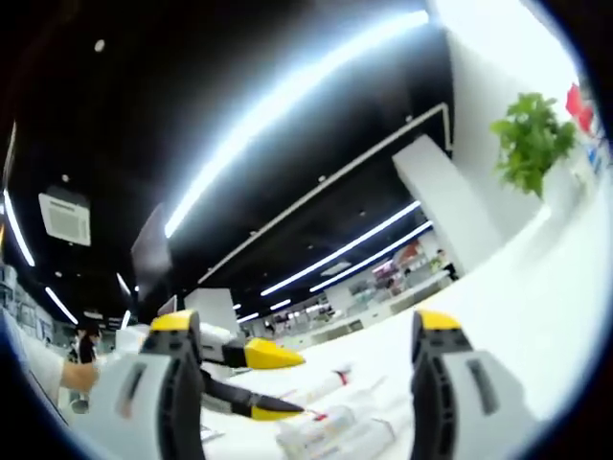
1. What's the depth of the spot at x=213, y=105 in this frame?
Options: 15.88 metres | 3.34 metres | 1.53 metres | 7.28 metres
1.53 metres
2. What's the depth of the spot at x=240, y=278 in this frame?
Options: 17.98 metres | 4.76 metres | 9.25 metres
4.76 metres
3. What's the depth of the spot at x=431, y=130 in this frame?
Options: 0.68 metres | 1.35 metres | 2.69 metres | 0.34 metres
2.69 metres
